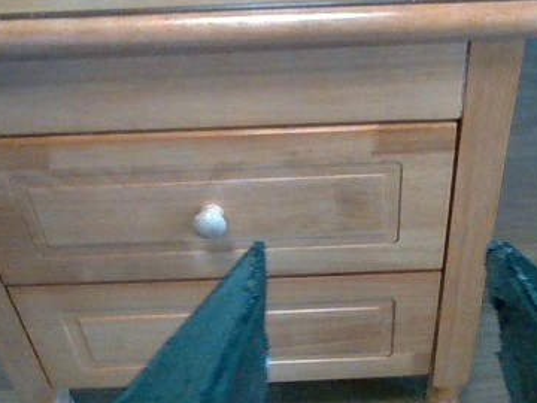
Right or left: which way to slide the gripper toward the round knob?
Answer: Left.
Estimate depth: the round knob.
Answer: 44.8 cm.
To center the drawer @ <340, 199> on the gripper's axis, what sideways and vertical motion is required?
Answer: Right 0.7 cm; down 20.8 cm.
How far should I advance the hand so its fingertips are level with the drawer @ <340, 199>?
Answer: 28.9 cm.
